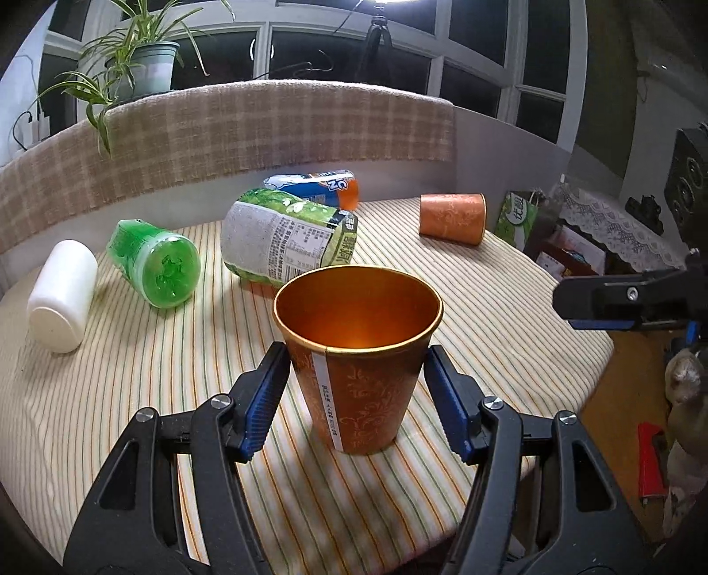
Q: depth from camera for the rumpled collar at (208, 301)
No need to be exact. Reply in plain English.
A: I can't see the rumpled collar here.
Q: At which pixel can you see an orange cup, and how far away, in cm?
A: (357, 363), 9cm
Q: How far is the striped worktop at (509, 319) from where the picture was taken? No need to be exact. Reply in plain English.
A: Close to 25cm.
Q: Which is closer to where the photo was taken from, point (435, 347) or the green bottle at (155, 264)? Reply in plain English.
A: Pretty sure it's point (435, 347).
